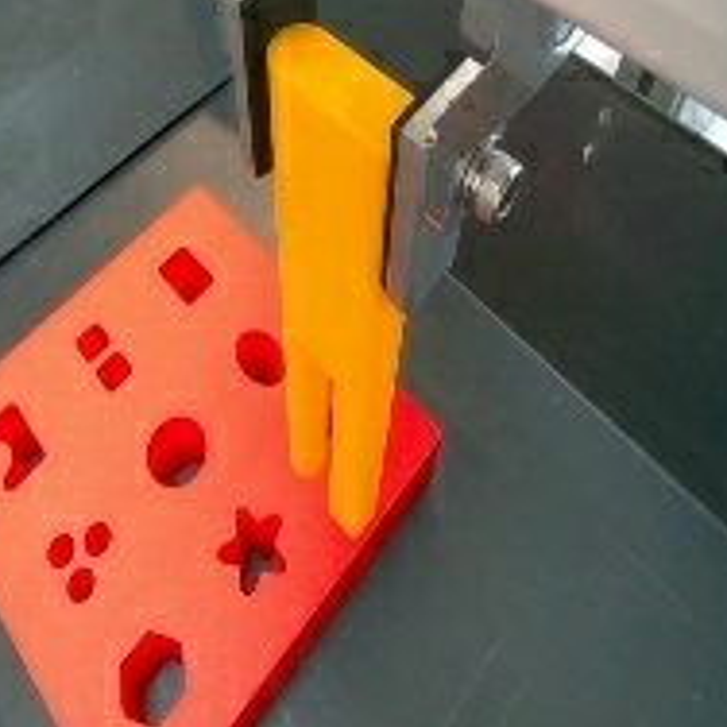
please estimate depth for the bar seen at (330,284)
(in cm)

15.2

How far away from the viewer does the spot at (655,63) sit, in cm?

6.9

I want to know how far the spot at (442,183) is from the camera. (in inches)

4.3

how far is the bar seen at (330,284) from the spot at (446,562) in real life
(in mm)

264

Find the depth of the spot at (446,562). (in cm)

38.5

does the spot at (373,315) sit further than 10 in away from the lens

no

